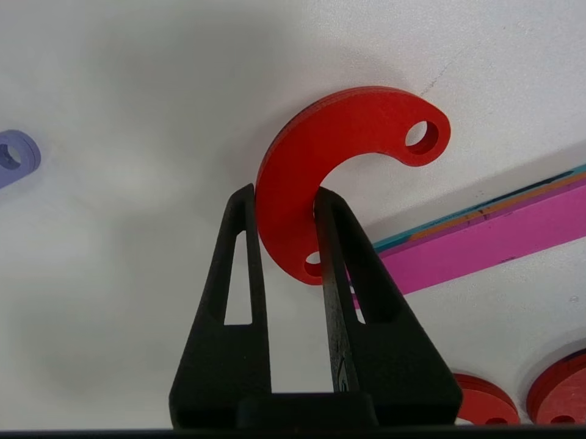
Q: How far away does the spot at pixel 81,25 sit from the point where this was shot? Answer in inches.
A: Approximately 4.9 in
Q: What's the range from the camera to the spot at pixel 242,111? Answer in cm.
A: Approximately 13.5 cm
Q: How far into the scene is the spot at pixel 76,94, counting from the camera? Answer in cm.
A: Approximately 13.5 cm
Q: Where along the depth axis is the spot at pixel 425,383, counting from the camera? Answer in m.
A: Approximately 0.070 m
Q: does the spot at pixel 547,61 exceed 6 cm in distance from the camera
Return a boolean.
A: True
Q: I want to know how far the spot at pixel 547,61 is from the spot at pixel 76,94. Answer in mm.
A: Approximately 154 mm
